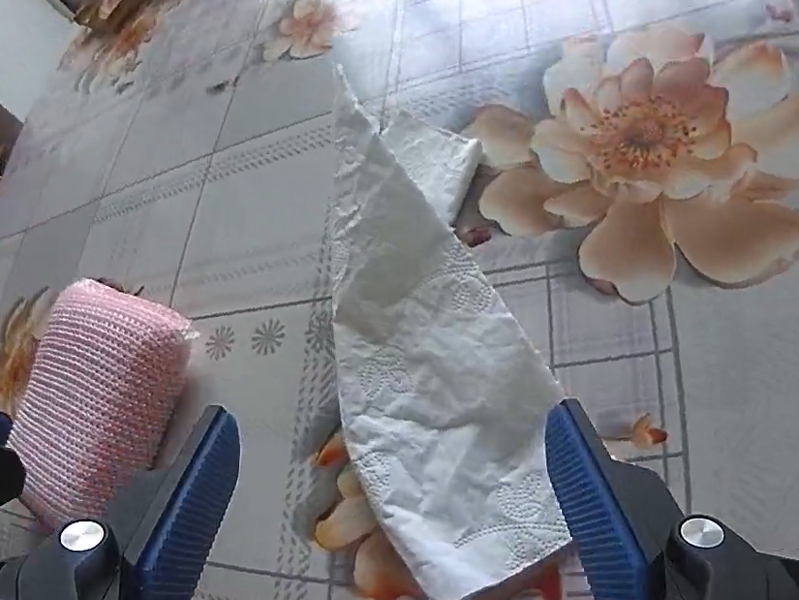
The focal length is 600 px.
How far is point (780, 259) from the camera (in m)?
0.132
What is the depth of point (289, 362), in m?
0.195
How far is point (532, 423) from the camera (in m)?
0.142
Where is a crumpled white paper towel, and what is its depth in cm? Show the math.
Location: (428, 352)
Opposite edges: (336, 360), (503, 302)
Apparent size = sqrt((503 - 336)**2 + (360 - 302)**2) = 177 px
True size ~ 4.9 cm
Depth = focal length * true size / apparent size = 600 * 4.9 / 177 = 16.6 cm
